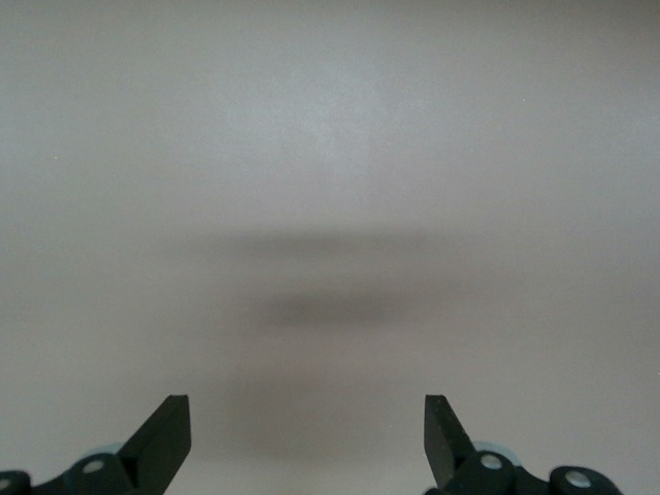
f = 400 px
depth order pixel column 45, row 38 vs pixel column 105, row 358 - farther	pixel column 105, row 358
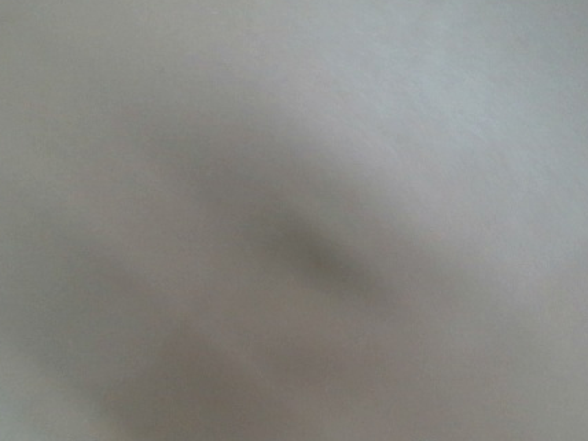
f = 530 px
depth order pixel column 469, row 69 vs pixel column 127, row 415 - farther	pixel column 127, row 415
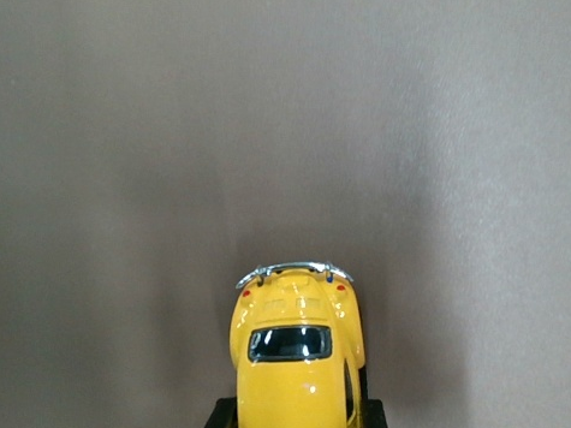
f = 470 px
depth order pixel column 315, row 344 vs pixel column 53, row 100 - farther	pixel column 53, row 100
